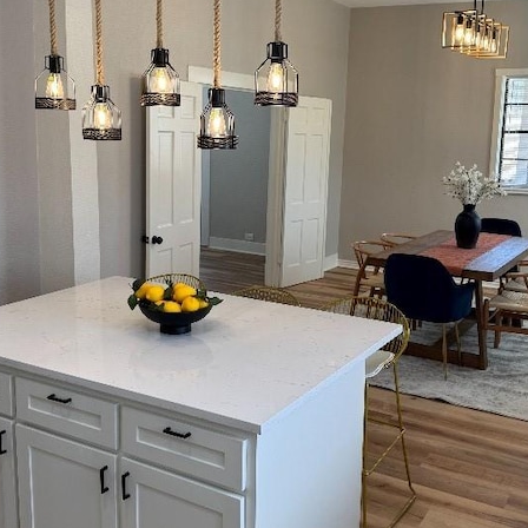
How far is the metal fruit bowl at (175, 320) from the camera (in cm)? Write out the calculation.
Edge pixels: (138, 306), (211, 311)
Actual span ≈ 26.4 cm
Apparent span = √((211 − 138)² + (311 − 306)²) = 73 px
Focal length ≈ 700 px
Distance = focal length × actual span ÷ apparent span = 700 × 26.4 ÷ 73 = 253.2 cm
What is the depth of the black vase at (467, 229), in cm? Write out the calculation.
Edge pixels: (468, 204), (467, 249)
Actual span ≈ 36.0 cm
Apparent span = √((468 − 467)² + (249 − 204)²) = 45 px
Distance = focal length × actual span ÷ apparent span = 700 × 36.0 ÷ 45 = 560.0 cm
